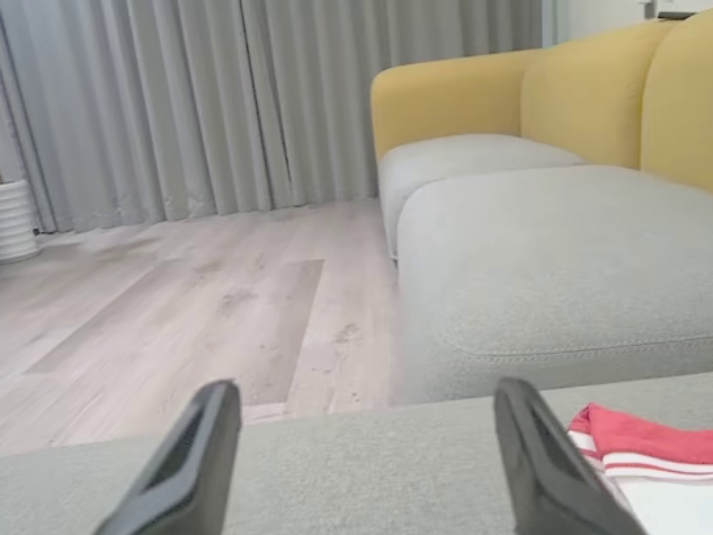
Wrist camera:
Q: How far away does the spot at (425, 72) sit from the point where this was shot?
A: 276 centimetres.
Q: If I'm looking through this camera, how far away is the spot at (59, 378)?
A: 153 centimetres.
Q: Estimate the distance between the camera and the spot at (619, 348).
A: 58 centimetres.
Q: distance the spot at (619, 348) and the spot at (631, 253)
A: 19 centimetres.
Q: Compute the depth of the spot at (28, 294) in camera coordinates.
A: 236 centimetres.
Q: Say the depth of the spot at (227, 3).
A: 341 centimetres.
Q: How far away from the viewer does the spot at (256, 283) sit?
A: 217 centimetres.
